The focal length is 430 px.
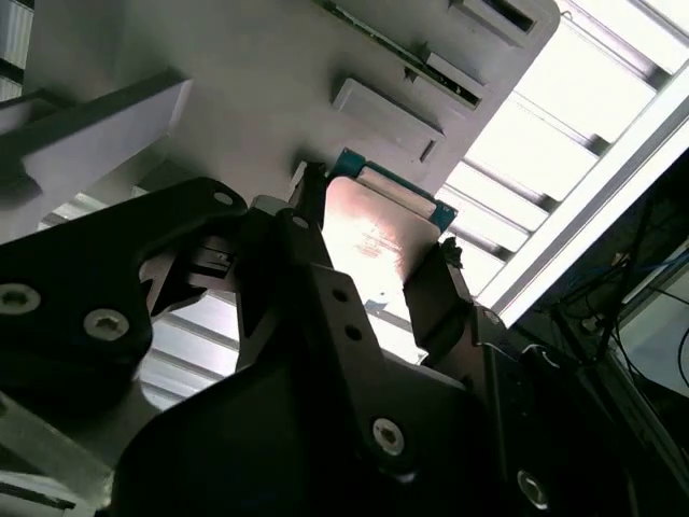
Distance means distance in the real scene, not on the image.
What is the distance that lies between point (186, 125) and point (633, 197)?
25.5cm

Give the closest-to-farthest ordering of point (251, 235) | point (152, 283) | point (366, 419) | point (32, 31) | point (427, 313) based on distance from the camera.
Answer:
point (366, 419)
point (152, 283)
point (251, 235)
point (427, 313)
point (32, 31)

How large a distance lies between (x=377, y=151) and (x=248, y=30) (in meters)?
0.086

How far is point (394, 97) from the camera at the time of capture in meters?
0.216

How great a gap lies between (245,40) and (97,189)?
125mm

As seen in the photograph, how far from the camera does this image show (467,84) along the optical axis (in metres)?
0.191

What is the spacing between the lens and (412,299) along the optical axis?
6.02 inches

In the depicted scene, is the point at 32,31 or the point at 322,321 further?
the point at 32,31

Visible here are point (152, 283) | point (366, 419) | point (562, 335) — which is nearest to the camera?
point (366, 419)

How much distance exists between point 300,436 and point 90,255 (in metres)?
0.047

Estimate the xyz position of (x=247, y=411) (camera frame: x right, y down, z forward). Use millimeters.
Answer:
(-14, 23, 64)

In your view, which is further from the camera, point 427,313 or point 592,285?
point 592,285

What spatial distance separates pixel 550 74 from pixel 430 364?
0.171 metres

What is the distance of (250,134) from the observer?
0.228 meters

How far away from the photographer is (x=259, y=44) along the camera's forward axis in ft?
0.673

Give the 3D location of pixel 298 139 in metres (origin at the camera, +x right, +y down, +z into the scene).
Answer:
(-0.023, -0.063, 0.229)

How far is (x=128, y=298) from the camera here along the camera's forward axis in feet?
0.228

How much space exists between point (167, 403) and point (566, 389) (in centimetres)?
33.8

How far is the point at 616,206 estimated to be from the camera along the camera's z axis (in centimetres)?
24.8

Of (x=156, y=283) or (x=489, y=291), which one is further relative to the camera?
(x=489, y=291)

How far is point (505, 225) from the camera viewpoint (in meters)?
0.260

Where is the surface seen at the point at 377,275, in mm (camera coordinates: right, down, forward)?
(13, 7, 158)

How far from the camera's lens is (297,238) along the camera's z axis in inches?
4.04
